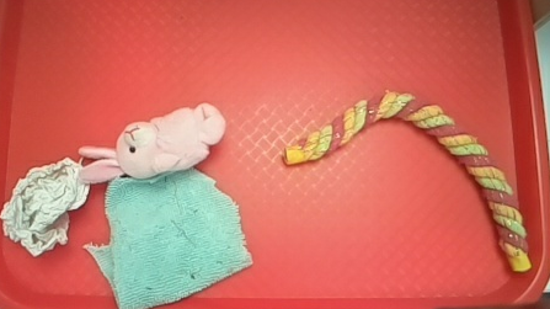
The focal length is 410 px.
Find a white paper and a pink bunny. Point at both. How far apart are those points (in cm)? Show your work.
White paper: at (42, 203), depth ≈ 25.5 cm
Pink bunny: at (160, 142), depth ≈ 25.9 cm
Gap in the image plane ≈ 8.5 cm
Depth gap = 25.9 - 25.5 = 0.4 cm
Distance = √(gap in the image plane² + depth gap²) = √(8.5² + 0.4²) = 8.5 cm
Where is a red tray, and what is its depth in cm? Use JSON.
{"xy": [405, 275], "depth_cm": 28.3}
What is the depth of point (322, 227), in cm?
28.5
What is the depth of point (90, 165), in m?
0.27
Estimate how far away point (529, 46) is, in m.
0.29
